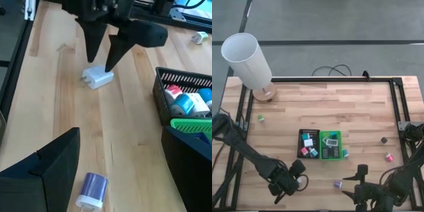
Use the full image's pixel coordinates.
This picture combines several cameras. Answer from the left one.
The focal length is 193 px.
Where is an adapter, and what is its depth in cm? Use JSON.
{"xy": [96, 78], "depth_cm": 34.3}
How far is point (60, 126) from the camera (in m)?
0.291
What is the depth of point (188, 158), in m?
0.080
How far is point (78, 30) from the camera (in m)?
0.469
